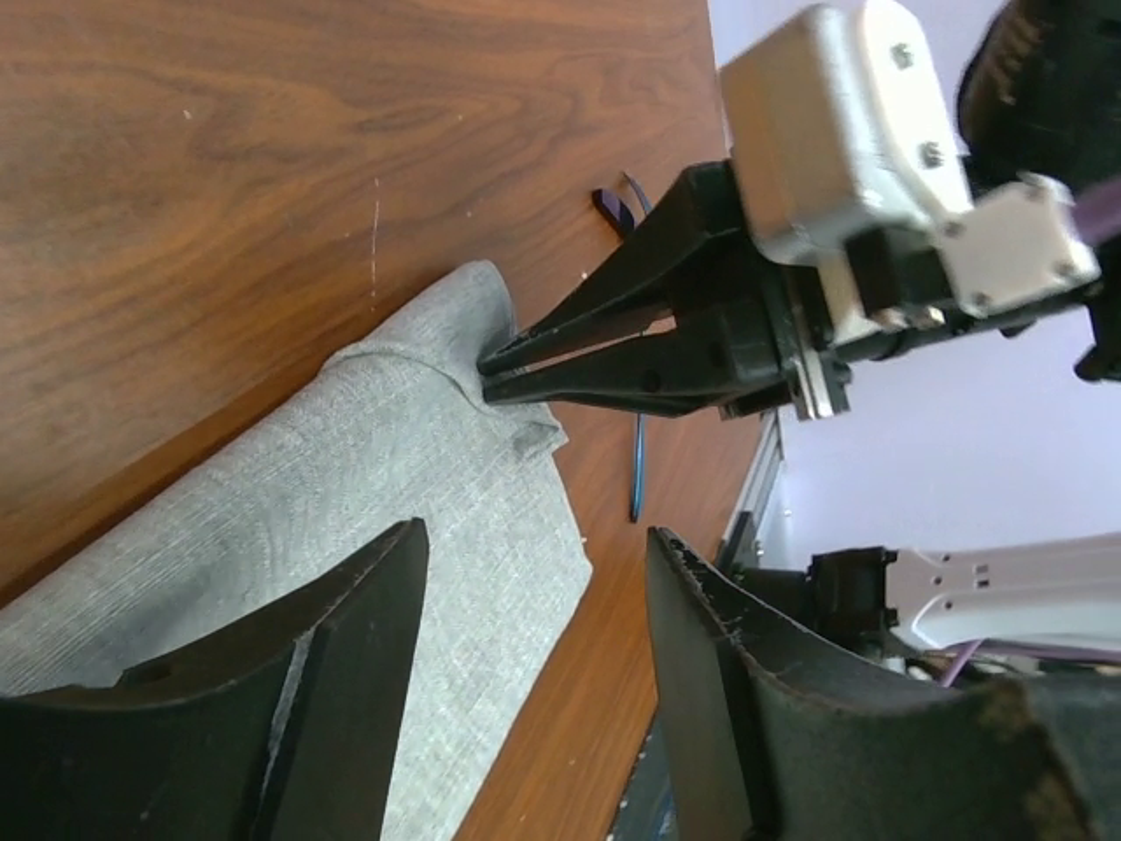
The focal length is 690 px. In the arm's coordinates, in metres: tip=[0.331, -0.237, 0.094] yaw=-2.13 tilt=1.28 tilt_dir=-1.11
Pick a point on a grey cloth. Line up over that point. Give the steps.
Grey cloth: at (391, 438)
Spot straight below the gripper: (289, 531)
Gap right in the image ~ 0.035 m
Gap up in the image ~ 0.028 m
Image right, in the arm's axes = (cos(yaw), sin(yaw)) = (cos(-2.13), sin(-2.13)) = (-0.531, -0.848)
Image up, in the arm's axes = (-sin(yaw), cos(yaw)) = (0.848, -0.531)
Move = gap right * image right + gap up * image up = 0.035 * (-0.531, -0.848) + 0.028 * (0.848, -0.531) = (0.005, -0.045) m
New position = tip + move = (0.331, -0.237) + (0.005, -0.045) = (0.336, -0.282) m
Length of the move = sqrt(0.005**2 + (-0.045)**2) = 0.045 m
Lined up to begin with (within 0.02 m)? 0.045 >= 0.02, so no
